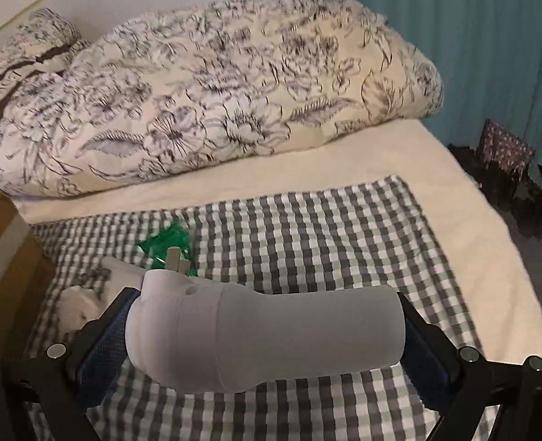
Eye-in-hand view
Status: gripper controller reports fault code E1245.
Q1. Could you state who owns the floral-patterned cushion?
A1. The owner of the cushion cannot be determined from the photo.

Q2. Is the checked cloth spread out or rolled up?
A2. Spread out.

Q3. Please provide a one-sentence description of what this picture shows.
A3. A smooth, rounded white object is positioned between the dark jaws of a gripper, above a black-and-white checked cloth on a cream surface with a floral-patterned cushion behind it.

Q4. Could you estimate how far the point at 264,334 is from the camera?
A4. roughly 89 mm

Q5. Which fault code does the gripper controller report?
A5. The gripper controller reports fault code E1245.

